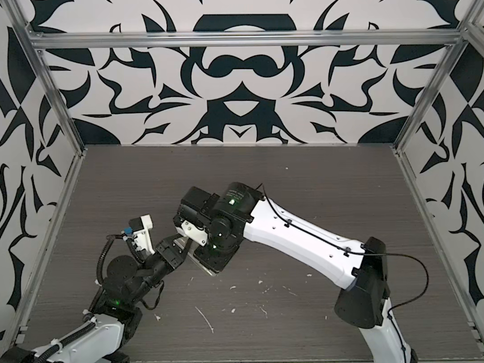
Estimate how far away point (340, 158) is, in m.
1.242
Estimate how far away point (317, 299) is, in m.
0.879
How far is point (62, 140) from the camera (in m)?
1.182
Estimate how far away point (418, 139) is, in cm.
118.0
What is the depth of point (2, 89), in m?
0.873
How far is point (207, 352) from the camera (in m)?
0.806
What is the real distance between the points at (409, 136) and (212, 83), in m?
0.723
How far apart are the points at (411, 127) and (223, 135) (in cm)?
65.9
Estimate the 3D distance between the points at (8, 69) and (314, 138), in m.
0.976
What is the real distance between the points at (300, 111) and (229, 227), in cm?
73.9
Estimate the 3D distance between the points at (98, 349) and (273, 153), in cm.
87.8
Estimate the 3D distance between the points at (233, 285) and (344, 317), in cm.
39.9
